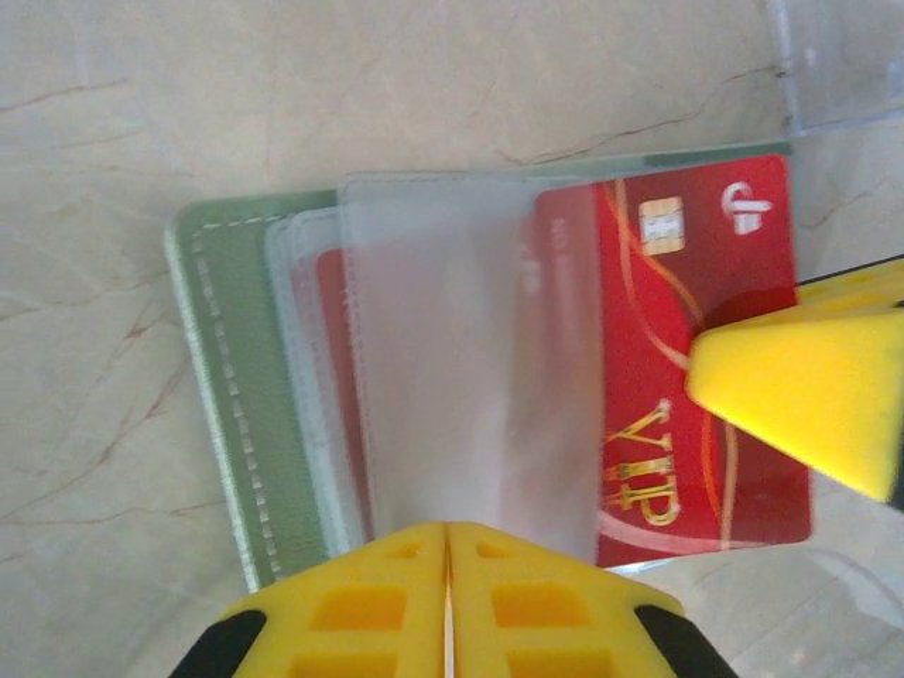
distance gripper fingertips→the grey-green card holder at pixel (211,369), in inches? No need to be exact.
2 inches.
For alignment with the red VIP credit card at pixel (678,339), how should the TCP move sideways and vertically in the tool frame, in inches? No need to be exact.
Right by 2 inches, up by 1 inch.
